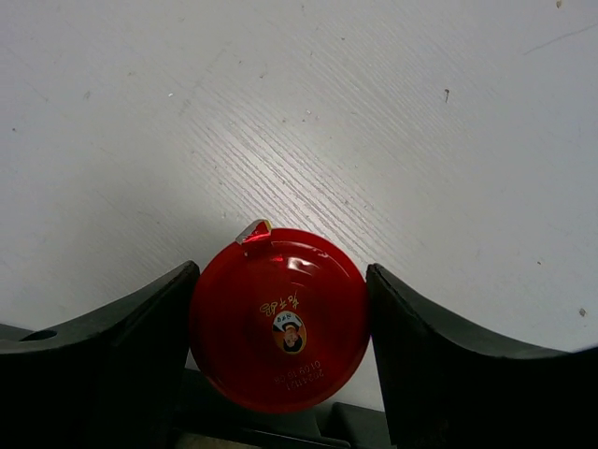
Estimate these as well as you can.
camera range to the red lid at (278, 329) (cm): 12.5
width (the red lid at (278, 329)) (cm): 6.3
